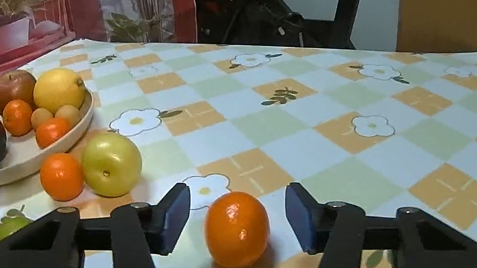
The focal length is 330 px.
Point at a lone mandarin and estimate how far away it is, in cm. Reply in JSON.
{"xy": [236, 229], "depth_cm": 16.0}
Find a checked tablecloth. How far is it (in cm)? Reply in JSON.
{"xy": [372, 154], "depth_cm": 25.2}
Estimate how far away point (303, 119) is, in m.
0.310
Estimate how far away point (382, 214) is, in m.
0.193
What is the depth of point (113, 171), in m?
0.213
